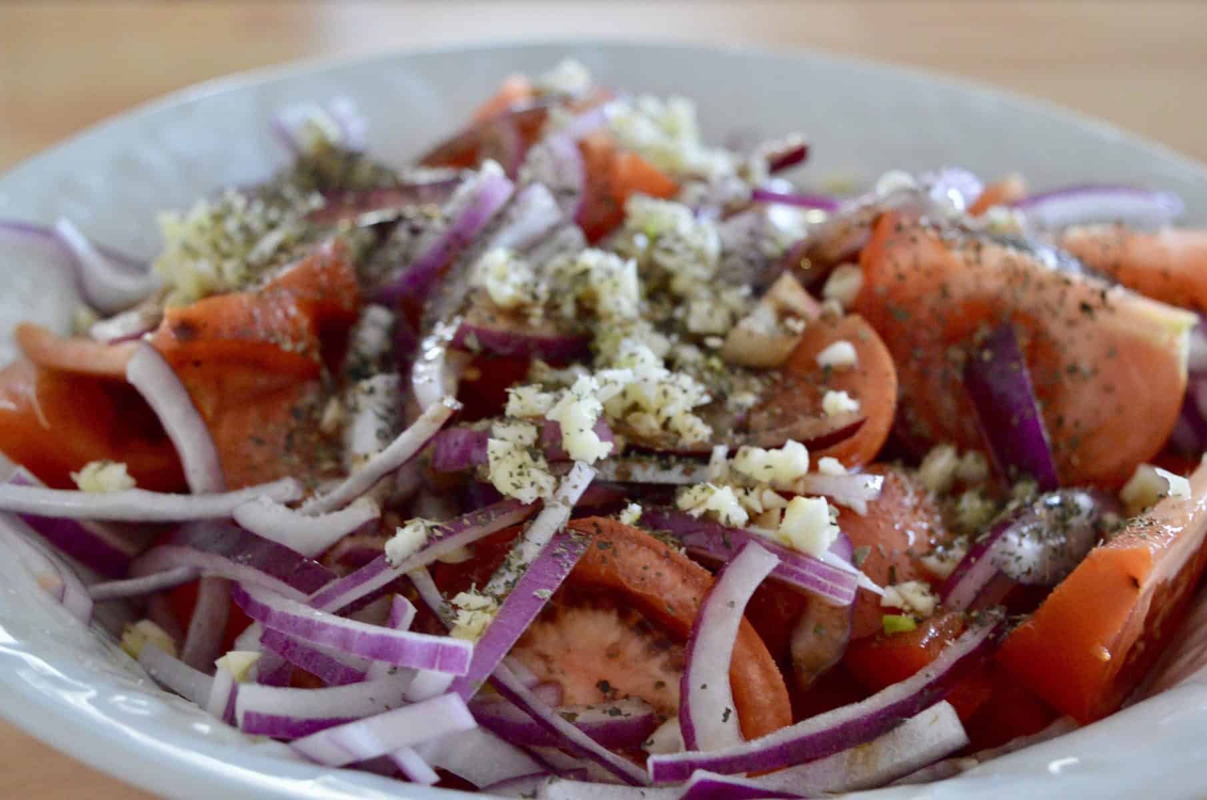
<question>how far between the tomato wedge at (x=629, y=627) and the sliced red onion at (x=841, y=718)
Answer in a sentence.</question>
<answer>The Euclidean distance from the tomato wedge at (x=629, y=627) to the sliced red onion at (x=841, y=718) measures 0.034m.</answer>
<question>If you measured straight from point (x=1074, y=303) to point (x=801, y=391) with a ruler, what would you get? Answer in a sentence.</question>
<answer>Taking depth into account, point (x=1074, y=303) and point (x=801, y=391) are 0.051m apart.</answer>
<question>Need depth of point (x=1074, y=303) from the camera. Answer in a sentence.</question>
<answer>Looking through the camera, point (x=1074, y=303) is about 0.276m away.</answer>
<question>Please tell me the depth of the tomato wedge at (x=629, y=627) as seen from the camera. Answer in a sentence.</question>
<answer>Looking through the camera, the tomato wedge at (x=629, y=627) is about 0.239m away.</answer>
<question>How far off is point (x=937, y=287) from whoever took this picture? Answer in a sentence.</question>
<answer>Seen from the camera, point (x=937, y=287) lies at a depth of 0.279m.</answer>
